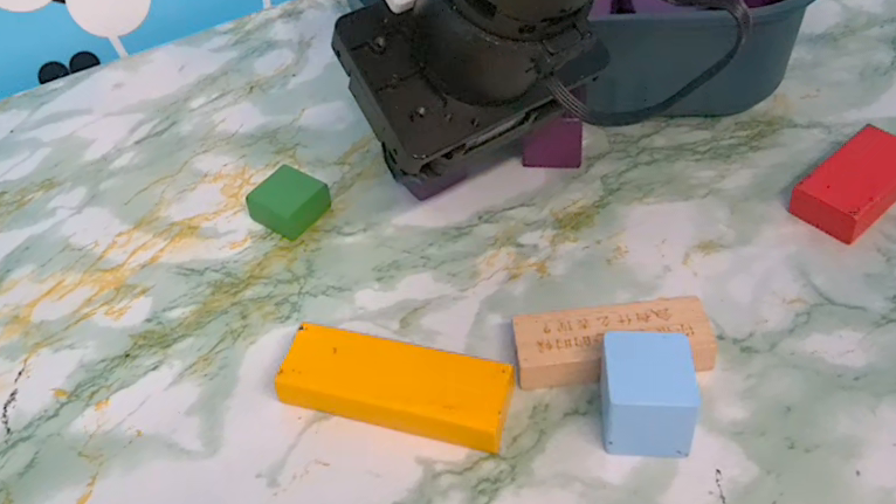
- Would a 20 mm slot accommodate the pale blue cube at pixel [652, 398] widthwise? (Y/N)
= N.
- Looking at this photo, what's the depth of the pale blue cube at pixel [652, 398]? Answer in millimeters. No need to be exact. Number only.
= 272
- teleop here, will the yellow bar fit between the pads at 54 mm open? (Y/N)
= Y.
- Give me the longest visible dimension of the yellow bar. Answer in millimeters. No need to be exact. Number only.
= 90
- How far is the pale blue cube at pixel [652, 398] to the red block at pixel [877, 164]? Answer in millimeters. No need to be exact. Number only.
= 175
- Give me the range from the camera to the green cube at pixel [284, 198]. Answer in millimeters. No need to be exact. Number only.
= 393
